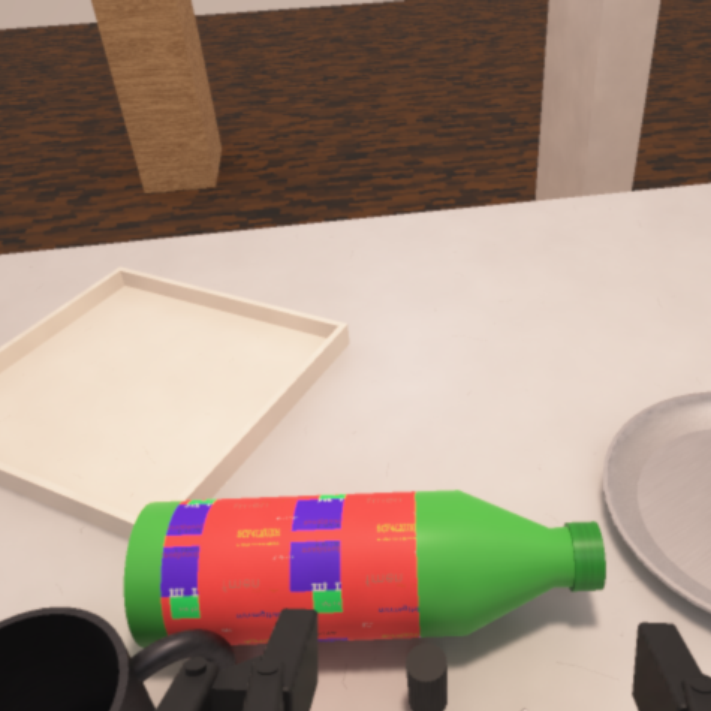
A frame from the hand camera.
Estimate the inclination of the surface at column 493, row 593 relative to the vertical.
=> 19°
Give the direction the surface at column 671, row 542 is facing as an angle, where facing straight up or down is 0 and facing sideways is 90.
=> 0°
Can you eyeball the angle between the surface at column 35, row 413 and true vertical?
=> 90°
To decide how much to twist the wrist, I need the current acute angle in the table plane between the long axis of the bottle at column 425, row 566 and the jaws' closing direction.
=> 4°
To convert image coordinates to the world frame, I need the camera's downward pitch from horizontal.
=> 37°
